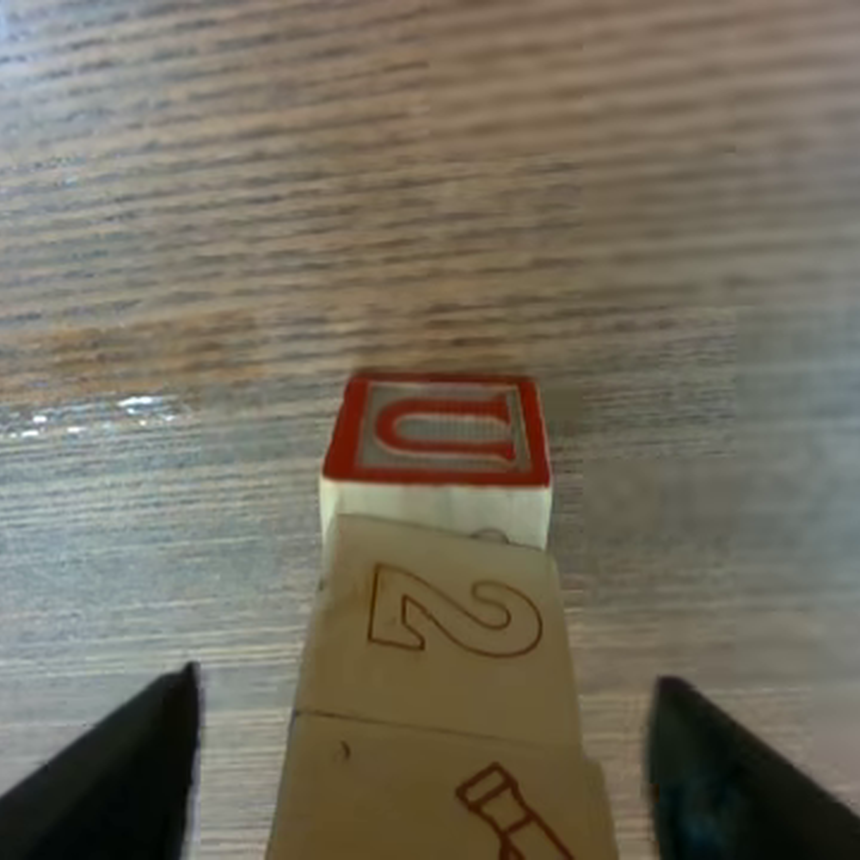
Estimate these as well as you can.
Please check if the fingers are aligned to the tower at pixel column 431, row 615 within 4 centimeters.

Yes.

